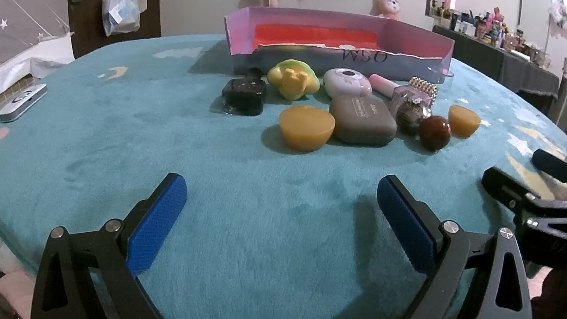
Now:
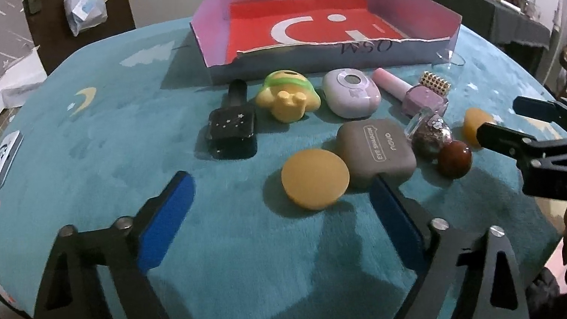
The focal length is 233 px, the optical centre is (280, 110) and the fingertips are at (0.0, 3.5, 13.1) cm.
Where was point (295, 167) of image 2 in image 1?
[290, 113]
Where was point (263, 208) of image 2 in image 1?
[260, 144]
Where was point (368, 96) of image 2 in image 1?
[360, 85]
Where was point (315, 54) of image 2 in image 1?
[321, 59]
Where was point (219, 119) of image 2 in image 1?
[236, 83]
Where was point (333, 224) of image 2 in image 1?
[318, 162]
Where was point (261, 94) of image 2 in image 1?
[272, 71]
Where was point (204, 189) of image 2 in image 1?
[213, 129]
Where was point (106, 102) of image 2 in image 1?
[136, 76]
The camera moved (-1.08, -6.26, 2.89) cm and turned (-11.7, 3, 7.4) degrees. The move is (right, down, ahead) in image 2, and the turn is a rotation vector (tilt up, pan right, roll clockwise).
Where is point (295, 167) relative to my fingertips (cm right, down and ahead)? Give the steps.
Match in image 1: (290, 113)
Lens distortion: small
Without the rotation = (290, 113) rotated by (11.7, -3, -7.4) degrees = (275, 64)
Disparity in y = 64 - 167 = -103 px
Pixels from centre = 64 - 110 = -46 px
Depth = (focal length * move down - pixels from centre * move ahead) / disparity = (233 * (-6.26) - (-46) * 2.89) / (-103) = (-1458.58 - (-132.94)) / (-103) = -1325.64 / (-103) = 12.9 cm
Right of the camera ~ 0.9 cm
Down from the camera ~ 3.3 cm
Offset = (right, down, depth) - fingertips = (0.9, 3.3, 12.9) - (0.0, 3.5, 13.1) = (0.9, -0.2, -0.2) cm
Between the fingers? yes
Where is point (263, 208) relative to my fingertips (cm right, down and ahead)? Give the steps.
Match in image 1: (260, 144)
Lens distortion: small
Without the rotation = (260, 144) rotated by (11.7, -3, -7.4) degrees = (249, 99)
Disparity in y = 99 - 208 = -109 px
Pixels from centre = 99 - 110 = -11 px
Depth = (focal length * move down - pixels from centre * move ahead) / disparity = (233 * (-6.26) - (-11) * 2.89) / (-109) = (-1458.58 - (-31.79)) / (-109) = -1426.79 / (-109) = 13.1 cm
Right of the camera ~ -1.0 cm
Down from the camera ~ 5.9 cm
Offset = (right, down, depth) - fingertips = (-1.0, 5.9, 13.1) - (0.0, 3.5, 13.1) = (-1.0, 2.4, 0.0) cm
Between the fingers? no
